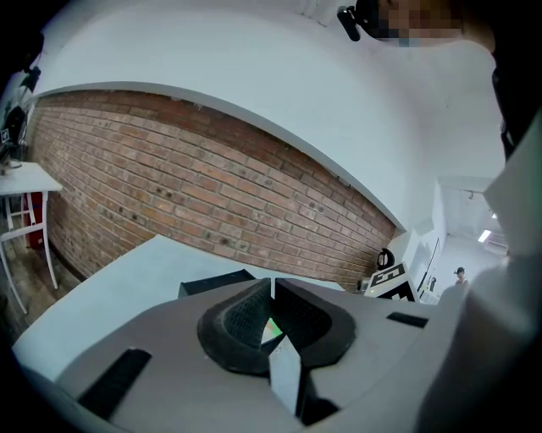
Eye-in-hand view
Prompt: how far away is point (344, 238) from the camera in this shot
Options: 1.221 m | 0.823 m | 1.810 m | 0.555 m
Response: 0.823 m

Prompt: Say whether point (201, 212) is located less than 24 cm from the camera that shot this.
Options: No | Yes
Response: No

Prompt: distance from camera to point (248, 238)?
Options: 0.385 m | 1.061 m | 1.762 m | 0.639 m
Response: 0.639 m

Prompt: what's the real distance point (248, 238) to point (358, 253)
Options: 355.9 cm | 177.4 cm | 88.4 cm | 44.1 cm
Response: 88.4 cm

